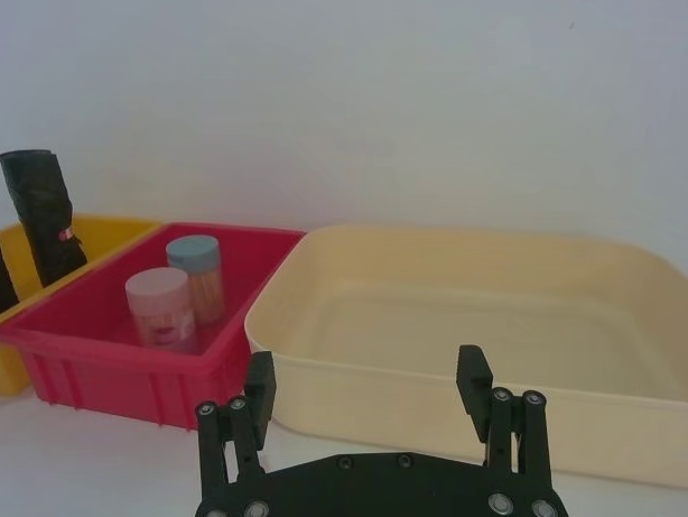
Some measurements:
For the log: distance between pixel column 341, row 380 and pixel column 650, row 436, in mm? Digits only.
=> 186
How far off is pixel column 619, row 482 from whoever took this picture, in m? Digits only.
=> 0.284
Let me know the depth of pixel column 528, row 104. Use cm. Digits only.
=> 45.2
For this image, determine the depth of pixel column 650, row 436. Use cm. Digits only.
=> 25.7
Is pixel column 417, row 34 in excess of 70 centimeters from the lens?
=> No
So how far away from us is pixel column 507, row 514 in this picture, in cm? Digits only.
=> 9.7
